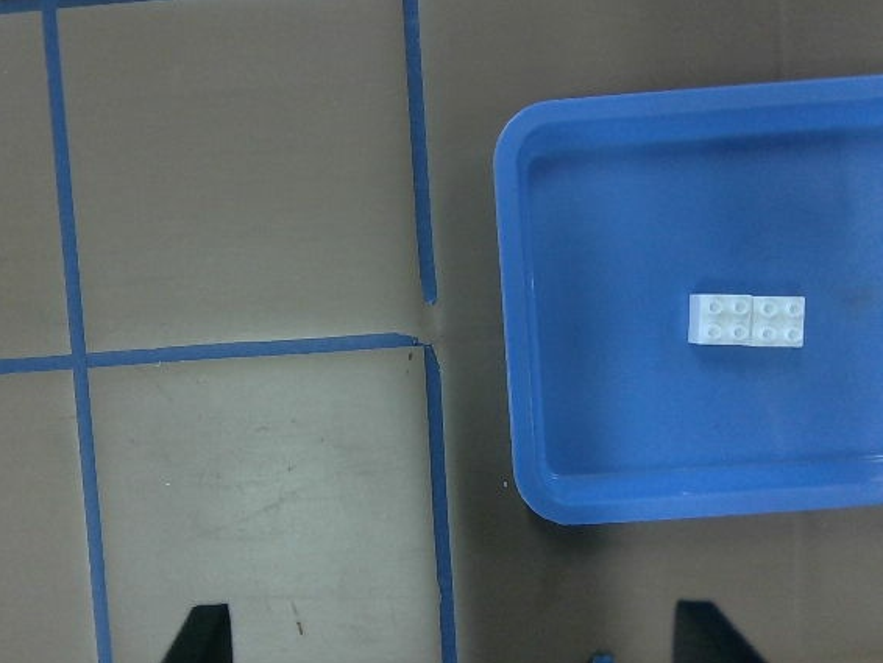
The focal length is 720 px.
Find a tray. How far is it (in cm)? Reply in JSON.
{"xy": [646, 440], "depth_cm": 48.8}
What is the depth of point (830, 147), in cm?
47.1
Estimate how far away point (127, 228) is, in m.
0.492
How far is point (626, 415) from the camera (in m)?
0.487
